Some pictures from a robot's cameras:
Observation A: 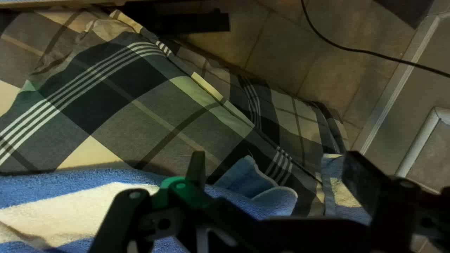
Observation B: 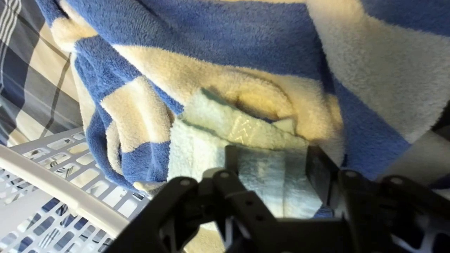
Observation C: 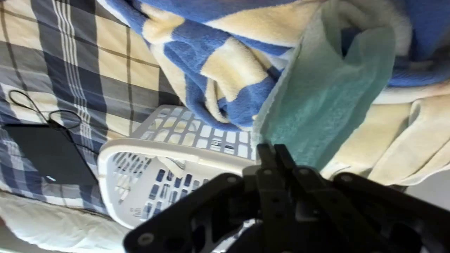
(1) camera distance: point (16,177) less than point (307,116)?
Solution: No
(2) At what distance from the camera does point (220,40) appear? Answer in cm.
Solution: 32.8 centimeters
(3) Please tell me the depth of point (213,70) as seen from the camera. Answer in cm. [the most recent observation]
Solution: 37.0 centimeters
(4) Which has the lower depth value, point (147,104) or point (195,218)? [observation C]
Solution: Point (195,218)
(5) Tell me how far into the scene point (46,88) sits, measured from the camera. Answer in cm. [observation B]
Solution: 62.3 centimeters
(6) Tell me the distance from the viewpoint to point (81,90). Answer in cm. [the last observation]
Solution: 76.4 centimeters
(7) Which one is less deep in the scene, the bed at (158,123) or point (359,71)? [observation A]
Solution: The bed at (158,123)
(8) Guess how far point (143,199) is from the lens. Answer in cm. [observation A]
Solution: 10.5 centimeters
